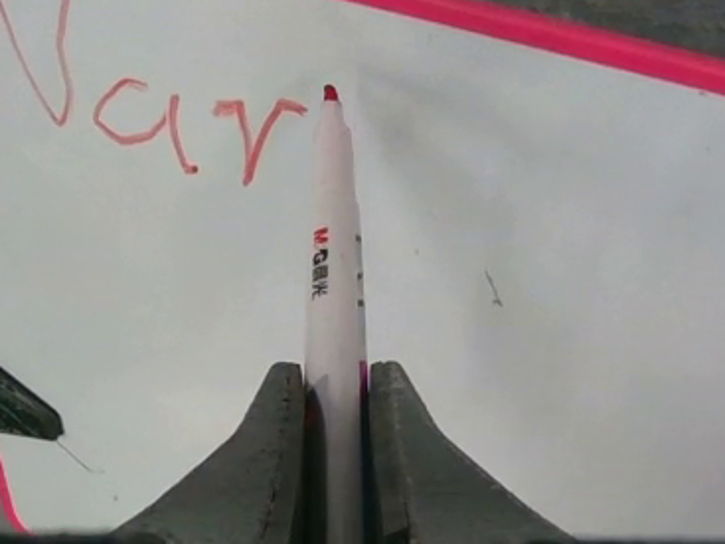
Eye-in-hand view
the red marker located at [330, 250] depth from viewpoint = 0.15 metres
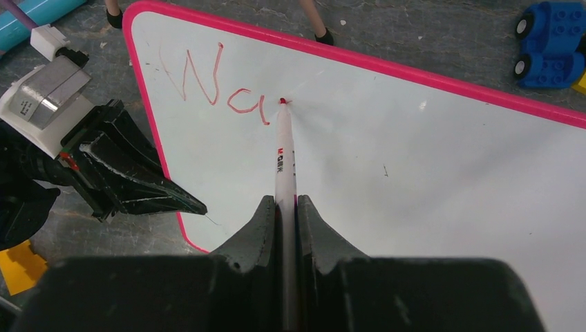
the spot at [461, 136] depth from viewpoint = 0.17 metres
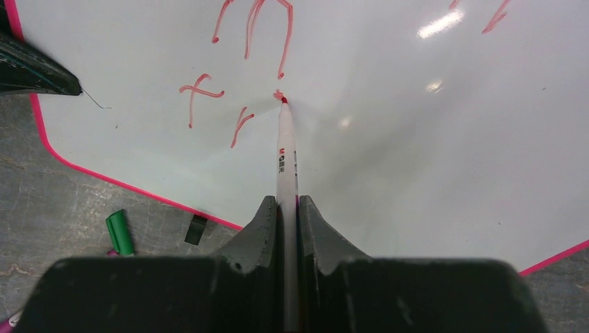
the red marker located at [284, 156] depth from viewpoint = 0.15 metres
